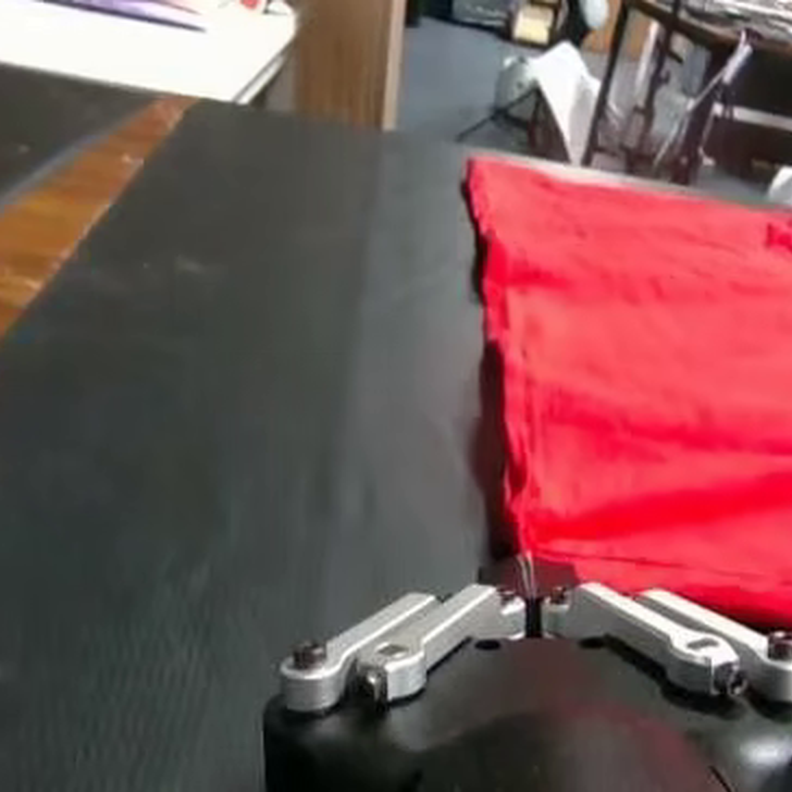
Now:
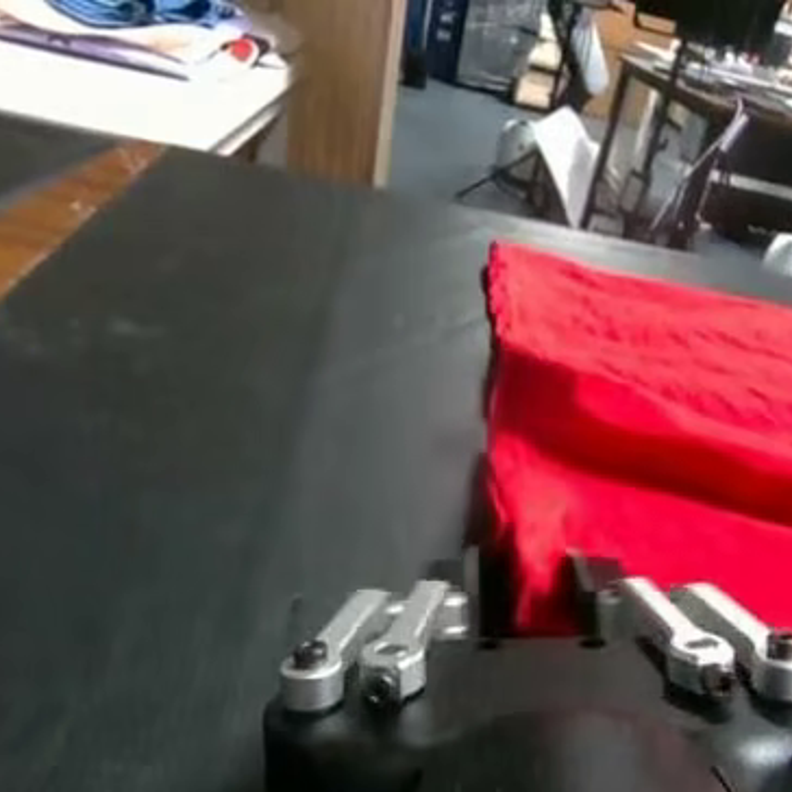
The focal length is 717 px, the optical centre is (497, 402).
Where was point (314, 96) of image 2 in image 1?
[320, 42]
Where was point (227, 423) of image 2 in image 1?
[291, 343]
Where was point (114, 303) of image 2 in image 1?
[177, 245]
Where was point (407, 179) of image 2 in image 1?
[413, 122]
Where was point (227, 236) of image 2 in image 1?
[264, 182]
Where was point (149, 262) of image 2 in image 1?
[200, 208]
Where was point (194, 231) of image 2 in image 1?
[235, 179]
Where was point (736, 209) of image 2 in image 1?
[739, 143]
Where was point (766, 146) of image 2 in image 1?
[770, 77]
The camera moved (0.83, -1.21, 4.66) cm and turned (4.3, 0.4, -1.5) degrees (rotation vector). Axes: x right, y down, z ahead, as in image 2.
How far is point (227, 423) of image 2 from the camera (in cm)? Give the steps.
In image 1: (291, 343)
Lens distortion: small
Without the rotation = (291, 343) rotated by (-4.3, -0.4, 1.5) degrees = (287, 391)
Parallax in x = 287 - 227 = 60 px
Pixels from centre = 287 - 497 = -210 px
Depth = (focal length · move right - pixels from centre · move ahead) / parallax = (717 · 0.83 - (-210) · 4.66) / 60 = (595.11 - (-978.6)) / 60 = 1573.71 / 60 = 26.2 cm
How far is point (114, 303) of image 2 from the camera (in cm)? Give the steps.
In image 1: (177, 245)
Lens distortion: small
Without the rotation = (177, 245) rotated by (-4.3, -0.4, 1.5) degrees = (179, 292)
Parallax in x = 179 - 114 = 65 px
Pixels from centre = 179 - 497 = -318 px
Depth = (focal length · move right - pixels from centre · move ahead) / parallax = (717 · 0.83 - (-318) · 4.66) / 65 = (595.11 - (-1481.88)) / 65 = 2076.99 / 65 = 32.0 cm
